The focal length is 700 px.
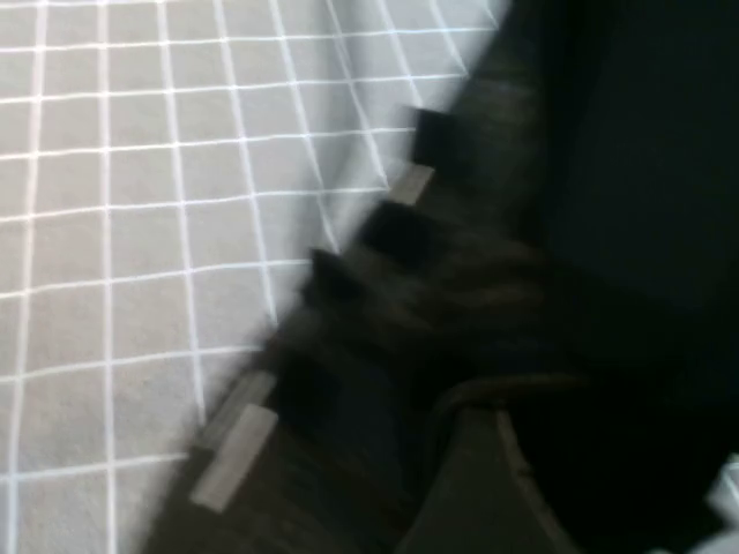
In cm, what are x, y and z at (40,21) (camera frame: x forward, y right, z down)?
(46.7, -21.4, -18.0)

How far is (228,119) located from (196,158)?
3.8 centimetres

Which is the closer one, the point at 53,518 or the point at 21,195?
the point at 53,518

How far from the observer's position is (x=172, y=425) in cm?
31.3

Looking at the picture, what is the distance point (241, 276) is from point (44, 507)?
13.9cm

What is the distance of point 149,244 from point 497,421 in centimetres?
30.5

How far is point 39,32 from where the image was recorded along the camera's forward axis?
46.0 centimetres

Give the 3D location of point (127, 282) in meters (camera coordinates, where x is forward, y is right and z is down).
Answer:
(0.354, -0.119, -0.005)

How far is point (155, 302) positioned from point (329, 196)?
0.115 meters

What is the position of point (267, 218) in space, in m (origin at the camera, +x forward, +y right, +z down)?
(0.386, -0.054, -0.041)

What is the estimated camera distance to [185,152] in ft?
1.343

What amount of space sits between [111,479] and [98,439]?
0.020 meters

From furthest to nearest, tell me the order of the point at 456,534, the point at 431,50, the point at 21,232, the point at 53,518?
the point at 431,50, the point at 21,232, the point at 53,518, the point at 456,534

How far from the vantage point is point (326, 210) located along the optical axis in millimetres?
393

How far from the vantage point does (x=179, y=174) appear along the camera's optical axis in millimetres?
399

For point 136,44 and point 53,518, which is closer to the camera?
point 53,518

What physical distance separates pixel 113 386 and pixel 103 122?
177 millimetres

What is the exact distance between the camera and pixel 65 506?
0.950ft

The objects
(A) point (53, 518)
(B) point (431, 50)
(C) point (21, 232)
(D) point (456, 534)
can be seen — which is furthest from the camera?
(B) point (431, 50)

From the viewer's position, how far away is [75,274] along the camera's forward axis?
354 mm

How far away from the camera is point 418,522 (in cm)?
7.4

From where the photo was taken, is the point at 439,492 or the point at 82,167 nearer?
the point at 439,492

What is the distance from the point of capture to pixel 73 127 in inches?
16.28
